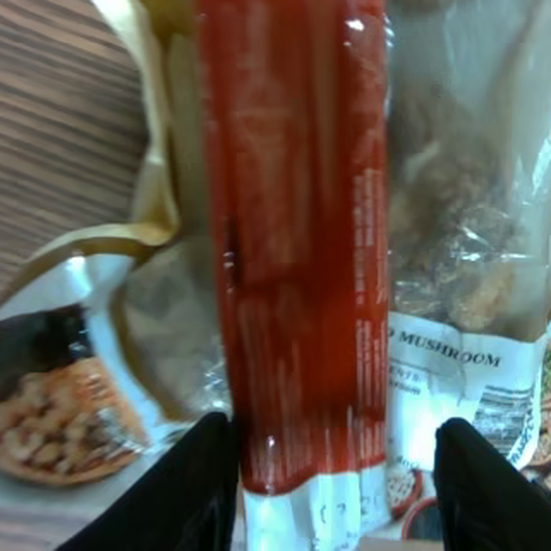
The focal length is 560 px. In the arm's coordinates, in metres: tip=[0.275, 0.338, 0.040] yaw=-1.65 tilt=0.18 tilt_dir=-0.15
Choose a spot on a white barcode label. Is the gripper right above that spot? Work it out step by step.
White barcode label: pixel (462, 376)
Spot straight below the gripper: (340, 444)
Gap right in the image ~ 0.024 m
Gap up in the image ~ 0.005 m
Image right, in the arm's axes = (cos(yaw), sin(yaw)) = (cos(-1.65), sin(-1.65)) = (-0.079, -0.997)
Image up, in the arm's axes = (-sin(yaw), cos(yaw)) = (0.997, -0.079)
Move = gap right * image right + gap up * image up = 0.024 * (-0.079, -0.997) + 0.005 * (0.997, -0.079) = (0.003, -0.024) m
Goal = tip + move = (0.275, 0.338) + (0.003, -0.024) = (0.278, 0.314) m
Distance to move = sqrt(0.003**2 + (-0.024)**2) = 0.024 m
Lined up (within 0.02 m)? 0.024 >= 0.02, so no
